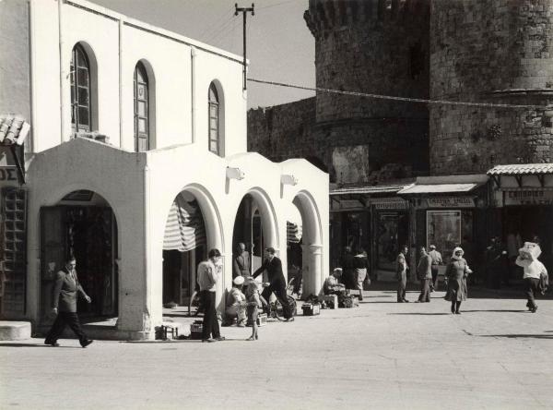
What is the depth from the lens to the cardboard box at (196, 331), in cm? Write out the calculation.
Opposite edges: (196, 320), (195, 339)
Physical size across the view ≈ 33.9 cm
Apparent size = √((196 - 195)² + (339 - 320)²) = 19 px
Focal length ≈ 960 px
Depth = focal length · physical size / apparent size = 960 · 33.9 / 19 = 1712.8 cm
